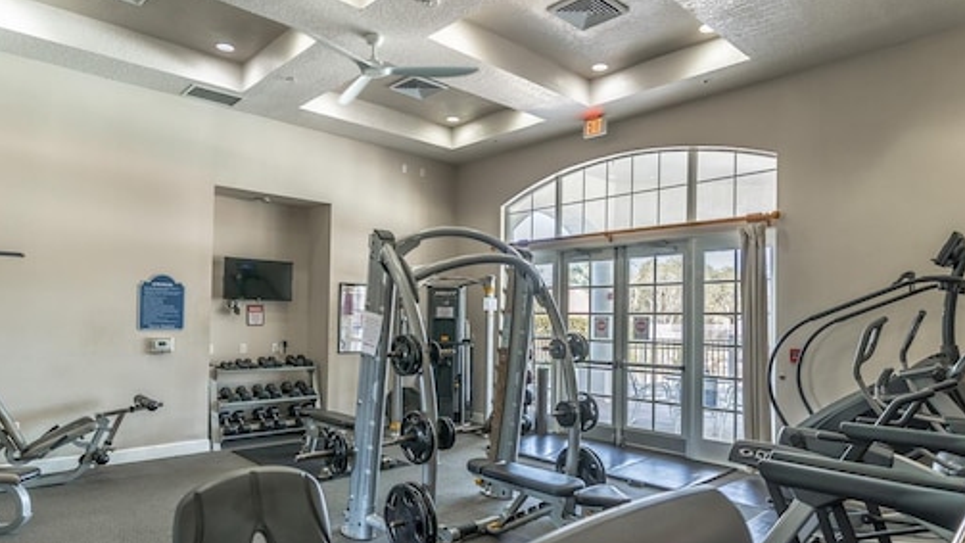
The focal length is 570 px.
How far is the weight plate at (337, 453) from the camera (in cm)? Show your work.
Edge pixels: (339, 432), (337, 476)
Real span ≈ 36.3 cm
Span in the image = √((339 − 337)² + (476 − 432)²) = 44 px
Depth = focal length × real span ÷ span in the image = 570 × 36.3 ÷ 44 = 470.2 cm
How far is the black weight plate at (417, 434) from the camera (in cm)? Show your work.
Edge pixels: (417, 411), (417, 464)
Real span ≈ 32.8 cm
Span in the image = 464 − 411 = 53 px
Depth = focal length × real span ÷ span in the image = 570 × 32.8 ÷ 53 = 352.8 cm
